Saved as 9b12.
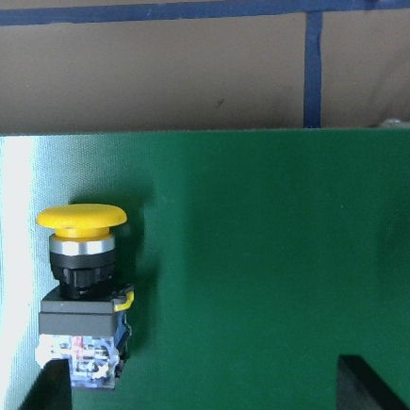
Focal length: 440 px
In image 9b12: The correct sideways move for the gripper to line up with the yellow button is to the left.
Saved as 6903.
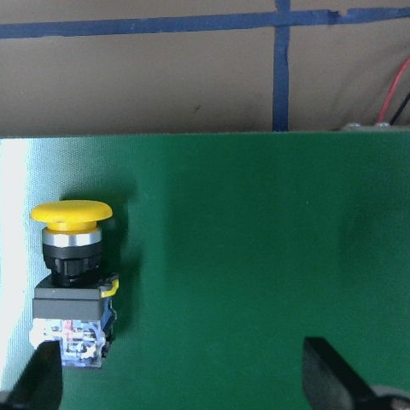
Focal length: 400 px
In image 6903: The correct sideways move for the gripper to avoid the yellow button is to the right.
